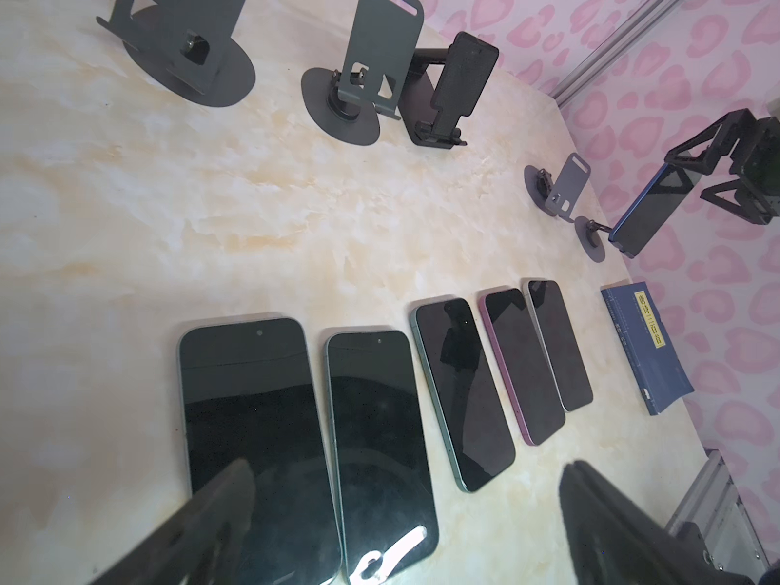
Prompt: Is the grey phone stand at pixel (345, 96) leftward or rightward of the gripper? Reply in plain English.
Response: Left, judging by the image.

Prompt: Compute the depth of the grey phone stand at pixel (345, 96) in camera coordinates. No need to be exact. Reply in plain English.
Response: Somewhere near 11 inches.

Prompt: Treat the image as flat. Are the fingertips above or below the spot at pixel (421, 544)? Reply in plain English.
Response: The fingertips appear above the spot at pixel (421, 544) in the image.

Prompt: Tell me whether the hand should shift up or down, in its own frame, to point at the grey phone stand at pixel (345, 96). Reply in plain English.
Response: Shift up.

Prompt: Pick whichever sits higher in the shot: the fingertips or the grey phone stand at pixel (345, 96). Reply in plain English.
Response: In the shot, the grey phone stand at pixel (345, 96) appears higher than the fingertips.

